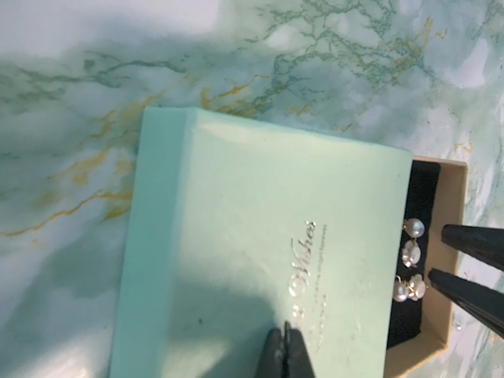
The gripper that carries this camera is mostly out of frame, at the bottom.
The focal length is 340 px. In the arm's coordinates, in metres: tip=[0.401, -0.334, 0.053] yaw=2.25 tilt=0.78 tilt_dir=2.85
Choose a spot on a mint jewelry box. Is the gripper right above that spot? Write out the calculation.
Mint jewelry box: pixel (266, 219)
Where the gripper would land: (207, 303)
Error right in the picture ≈ -0.002 m
Error up in the picture ≈ 0.035 m
Picture right, in the arm's axes = (cos(yaw), sin(yaw)) = (cos(2.25), sin(2.25)) = (-0.628, 0.778)
Picture up, in the arm's axes = (-sin(yaw), cos(yaw)) = (-0.778, -0.628)
Move = error right · picture right + error up · picture up = -0.002 · (-0.628, 0.778) + 0.035 · (-0.778, -0.628) = (-0.026, -0.024) m
Target = tip + move = (0.401, -0.334) + (-0.026, -0.024) = (0.375, -0.358) m
Distance to move = √((-0.026)² + (-0.024)²) = 0.035 m
Lined up (within 0.02 m)? 0.035 ≥ 0.02, so no
